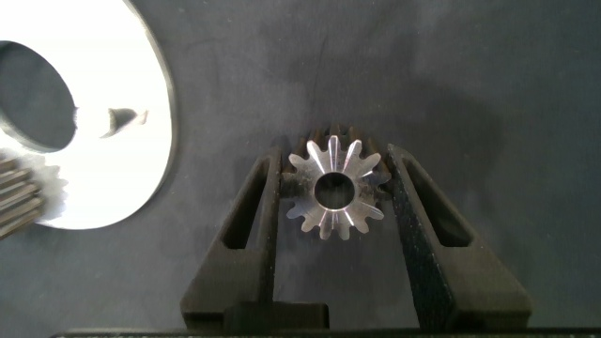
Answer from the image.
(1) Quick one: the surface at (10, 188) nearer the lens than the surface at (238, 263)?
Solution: no
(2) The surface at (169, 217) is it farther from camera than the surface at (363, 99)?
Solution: yes
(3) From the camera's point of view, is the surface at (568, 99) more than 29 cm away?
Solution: no
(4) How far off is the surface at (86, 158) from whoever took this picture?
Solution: ~15 cm
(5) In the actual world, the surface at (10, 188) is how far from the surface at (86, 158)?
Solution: ~4 cm
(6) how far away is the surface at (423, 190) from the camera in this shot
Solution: ~10 cm
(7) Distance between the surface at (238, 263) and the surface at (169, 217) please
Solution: ~11 cm
